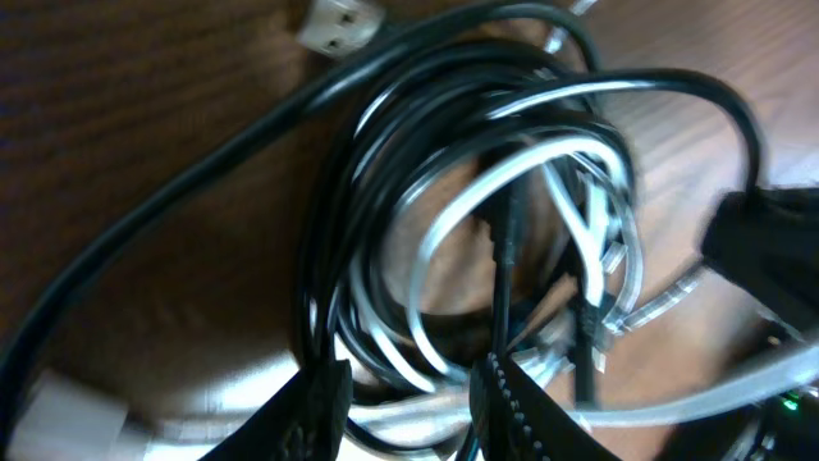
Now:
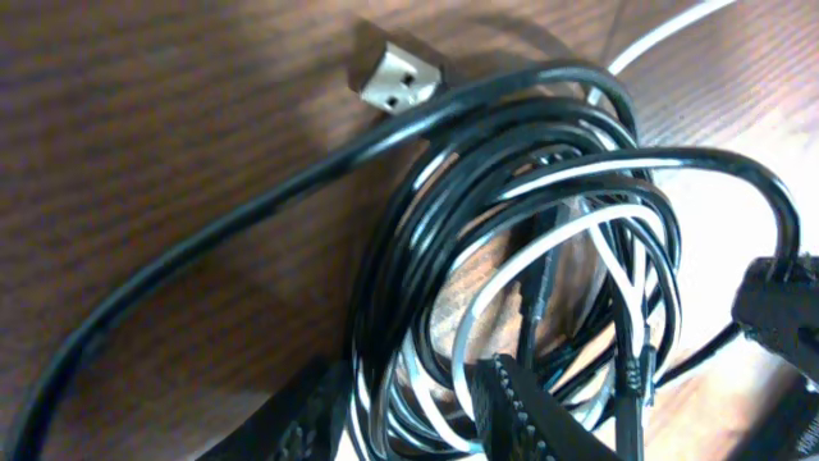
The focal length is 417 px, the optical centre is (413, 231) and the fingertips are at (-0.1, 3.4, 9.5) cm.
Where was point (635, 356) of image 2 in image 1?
[593, 306]
